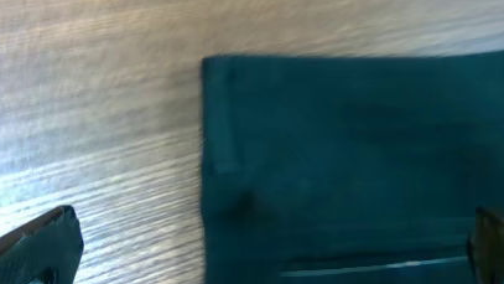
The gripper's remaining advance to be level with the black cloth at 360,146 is 9.4 cm.
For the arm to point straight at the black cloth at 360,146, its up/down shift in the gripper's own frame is 4.3 cm down.
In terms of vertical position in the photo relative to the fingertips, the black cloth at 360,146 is further up.
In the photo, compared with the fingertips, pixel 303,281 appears lower.
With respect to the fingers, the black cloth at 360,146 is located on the right.
